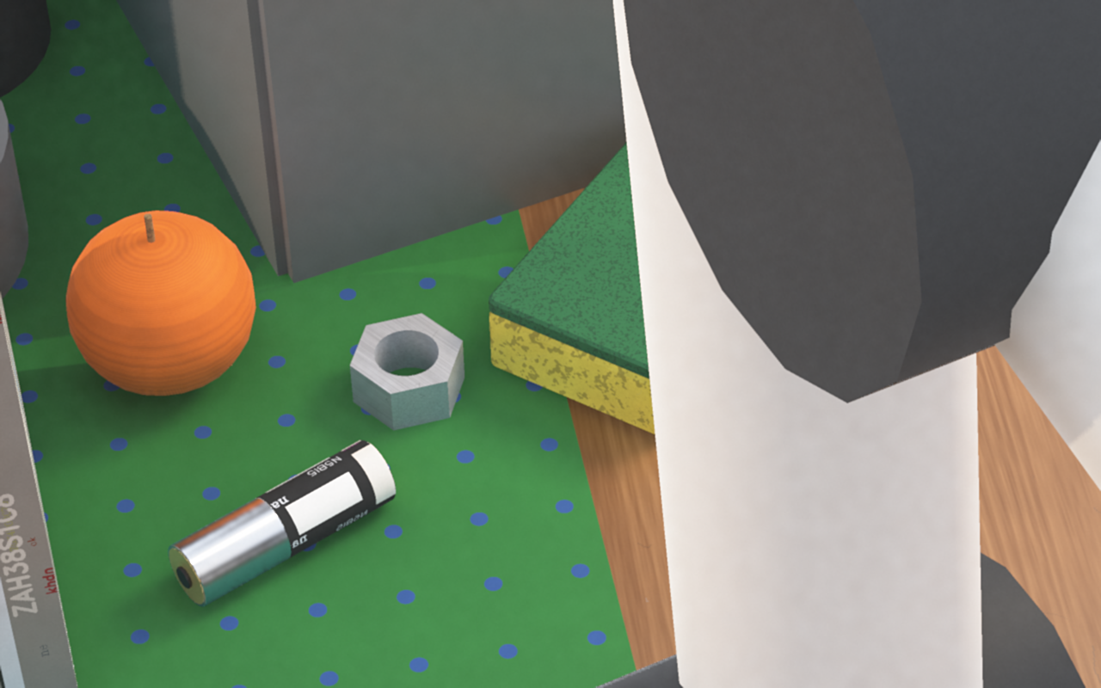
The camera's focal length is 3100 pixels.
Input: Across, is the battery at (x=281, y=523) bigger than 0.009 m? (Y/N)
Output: Y.
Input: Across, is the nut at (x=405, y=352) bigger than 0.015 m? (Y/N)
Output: Y.
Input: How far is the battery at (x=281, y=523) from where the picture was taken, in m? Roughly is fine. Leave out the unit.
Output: 0.93
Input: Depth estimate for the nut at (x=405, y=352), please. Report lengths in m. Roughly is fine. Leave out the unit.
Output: 1.00
